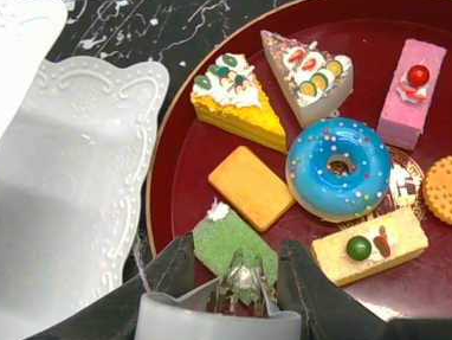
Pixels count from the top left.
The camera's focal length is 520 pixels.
1. On a centred gripper, which side is a bumper pad against the blue doughnut least needed, left or right?
Left.
2. Moving sideways at a steady speed, the blue doughnut would exit the picture slowest by heading which way, left or right?
Left.
